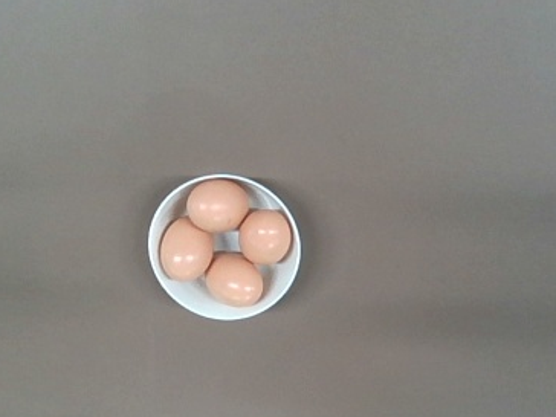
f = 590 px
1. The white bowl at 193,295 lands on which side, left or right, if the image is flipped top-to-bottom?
left
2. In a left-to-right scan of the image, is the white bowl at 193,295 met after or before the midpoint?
before
